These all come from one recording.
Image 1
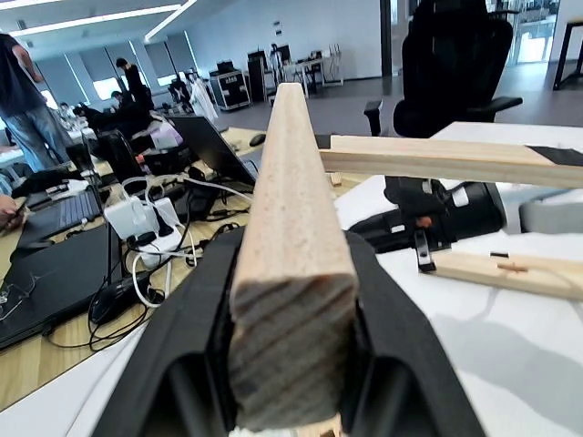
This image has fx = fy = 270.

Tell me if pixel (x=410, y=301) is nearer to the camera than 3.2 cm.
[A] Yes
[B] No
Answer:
B
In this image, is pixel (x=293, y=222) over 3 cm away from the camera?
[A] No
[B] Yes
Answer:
B
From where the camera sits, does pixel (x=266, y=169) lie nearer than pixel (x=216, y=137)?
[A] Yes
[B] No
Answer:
A
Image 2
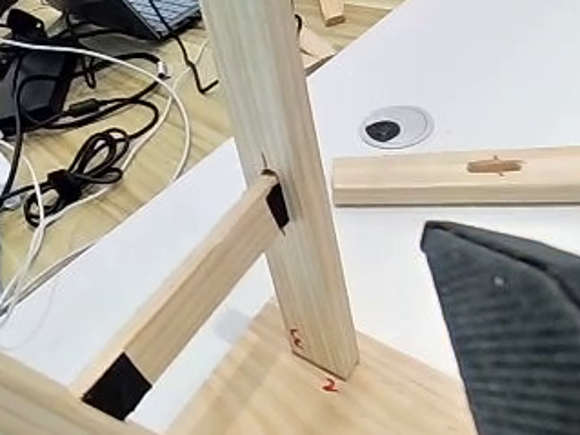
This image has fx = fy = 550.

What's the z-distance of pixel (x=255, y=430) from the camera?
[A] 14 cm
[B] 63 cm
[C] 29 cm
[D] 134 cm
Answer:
C
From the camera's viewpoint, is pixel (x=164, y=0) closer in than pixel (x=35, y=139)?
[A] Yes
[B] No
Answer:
B
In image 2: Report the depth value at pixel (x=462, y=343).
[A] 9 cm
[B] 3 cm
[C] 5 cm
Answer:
A
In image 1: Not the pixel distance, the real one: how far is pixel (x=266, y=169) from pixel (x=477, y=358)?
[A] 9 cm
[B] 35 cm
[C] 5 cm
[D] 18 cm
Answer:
B
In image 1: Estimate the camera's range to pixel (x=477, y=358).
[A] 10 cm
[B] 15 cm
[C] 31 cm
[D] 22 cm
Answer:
C
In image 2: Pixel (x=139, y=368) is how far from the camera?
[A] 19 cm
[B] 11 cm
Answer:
A
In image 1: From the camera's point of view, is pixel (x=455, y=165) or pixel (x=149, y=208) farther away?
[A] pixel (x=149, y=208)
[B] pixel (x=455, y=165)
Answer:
A
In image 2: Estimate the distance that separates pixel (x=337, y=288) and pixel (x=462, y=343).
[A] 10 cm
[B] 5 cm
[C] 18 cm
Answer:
C
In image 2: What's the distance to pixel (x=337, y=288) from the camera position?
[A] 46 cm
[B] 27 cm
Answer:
B
